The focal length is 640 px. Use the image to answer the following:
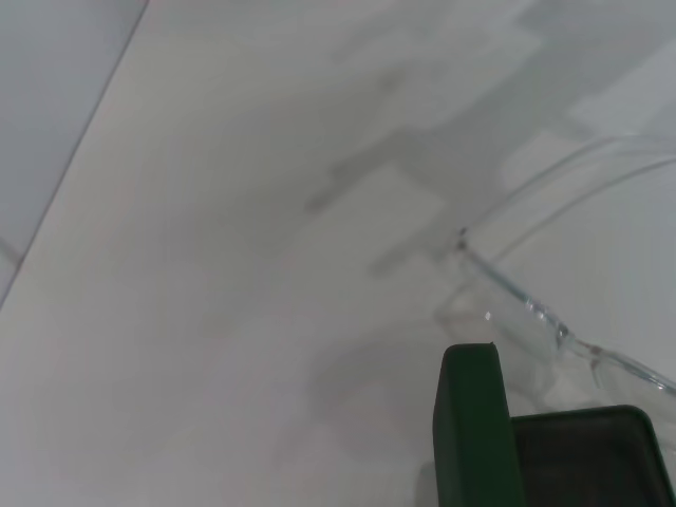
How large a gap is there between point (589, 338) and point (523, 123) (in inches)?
5.73

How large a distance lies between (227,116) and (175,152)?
4.6 cm

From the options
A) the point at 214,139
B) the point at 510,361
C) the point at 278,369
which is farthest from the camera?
the point at 214,139

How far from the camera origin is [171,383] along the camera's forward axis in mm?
342

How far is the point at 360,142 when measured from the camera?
0.411 meters

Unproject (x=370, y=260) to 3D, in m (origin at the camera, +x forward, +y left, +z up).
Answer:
(0.350, -0.021, -0.002)

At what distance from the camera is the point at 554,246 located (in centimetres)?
31.7

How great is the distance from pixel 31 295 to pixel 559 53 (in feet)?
1.204

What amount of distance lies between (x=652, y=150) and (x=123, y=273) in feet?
1.019

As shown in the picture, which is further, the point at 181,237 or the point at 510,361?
the point at 181,237

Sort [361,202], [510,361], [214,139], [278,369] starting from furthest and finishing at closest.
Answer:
[214,139], [361,202], [278,369], [510,361]

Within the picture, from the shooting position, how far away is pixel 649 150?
1.096ft

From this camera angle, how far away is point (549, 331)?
0.293m

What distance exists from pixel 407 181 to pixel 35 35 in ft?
0.963

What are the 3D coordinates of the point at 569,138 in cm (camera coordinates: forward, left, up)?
(35.6, -13.1, 6.5)

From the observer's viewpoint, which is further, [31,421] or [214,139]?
[214,139]

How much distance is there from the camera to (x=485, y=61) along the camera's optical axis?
0.419 metres

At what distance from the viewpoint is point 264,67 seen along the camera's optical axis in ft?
1.630

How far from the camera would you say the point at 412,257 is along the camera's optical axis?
34.2 centimetres

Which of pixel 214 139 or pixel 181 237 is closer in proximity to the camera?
pixel 181 237

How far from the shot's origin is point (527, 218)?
0.332 meters

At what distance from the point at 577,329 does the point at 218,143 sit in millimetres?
277

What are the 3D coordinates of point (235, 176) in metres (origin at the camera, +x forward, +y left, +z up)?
(0.428, 0.064, 0.053)
